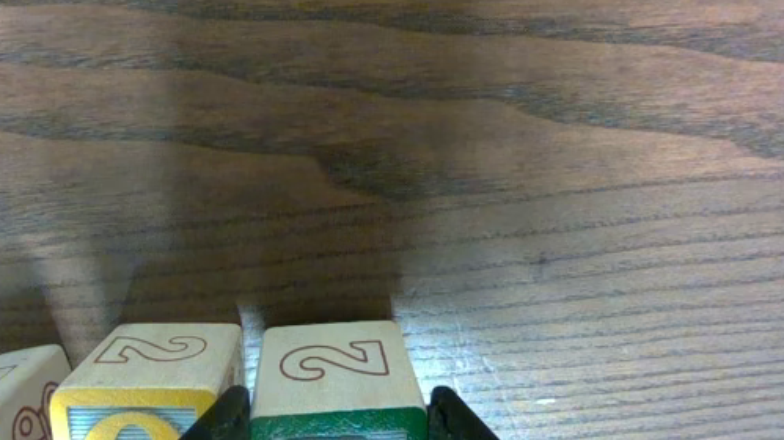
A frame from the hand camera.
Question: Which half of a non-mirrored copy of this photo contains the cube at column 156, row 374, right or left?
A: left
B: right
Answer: A

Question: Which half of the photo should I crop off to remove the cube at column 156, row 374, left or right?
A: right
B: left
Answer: B

